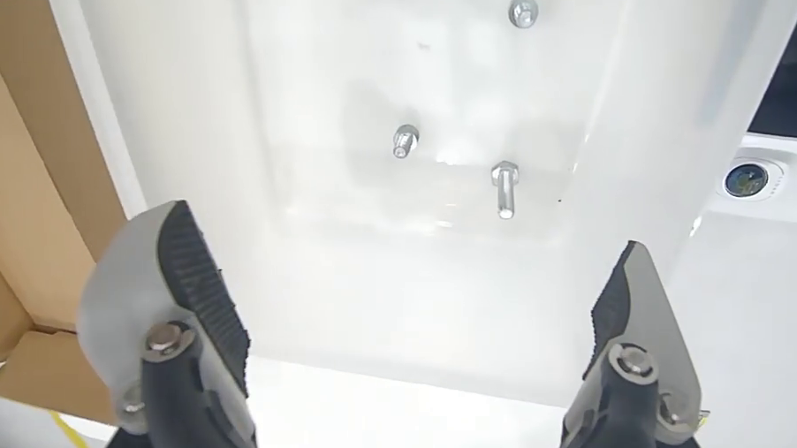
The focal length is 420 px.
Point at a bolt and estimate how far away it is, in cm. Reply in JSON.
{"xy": [504, 187], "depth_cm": 22.5}
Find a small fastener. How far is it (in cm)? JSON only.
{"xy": [524, 11], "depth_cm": 17.7}
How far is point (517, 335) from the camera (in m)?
0.299
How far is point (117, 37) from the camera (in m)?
0.221
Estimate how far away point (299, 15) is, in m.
0.200
